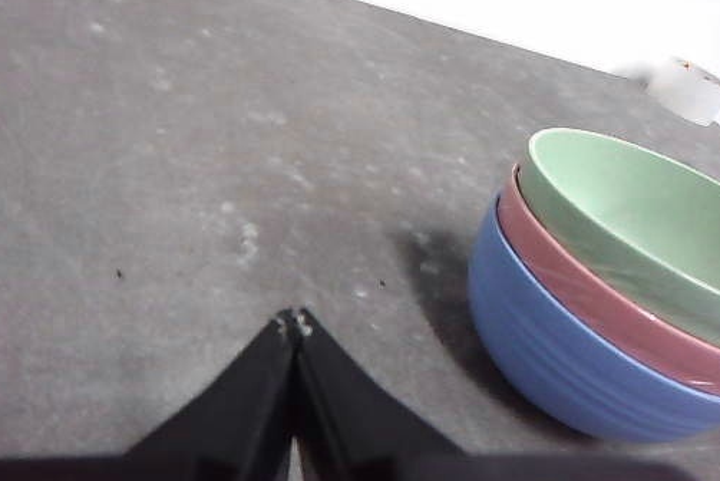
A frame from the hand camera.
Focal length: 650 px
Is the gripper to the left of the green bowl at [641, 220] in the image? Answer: yes
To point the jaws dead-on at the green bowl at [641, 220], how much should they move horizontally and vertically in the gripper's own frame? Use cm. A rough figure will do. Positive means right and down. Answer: 20, 7
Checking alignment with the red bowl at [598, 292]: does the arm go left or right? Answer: right
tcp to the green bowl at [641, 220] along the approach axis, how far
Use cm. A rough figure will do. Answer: 24
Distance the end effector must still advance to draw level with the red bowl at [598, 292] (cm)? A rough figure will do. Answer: 12
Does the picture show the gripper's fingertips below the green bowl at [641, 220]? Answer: yes
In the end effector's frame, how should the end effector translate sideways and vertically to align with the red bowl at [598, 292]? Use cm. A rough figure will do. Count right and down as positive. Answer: 12, 5
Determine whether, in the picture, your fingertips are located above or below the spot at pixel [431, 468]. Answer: above
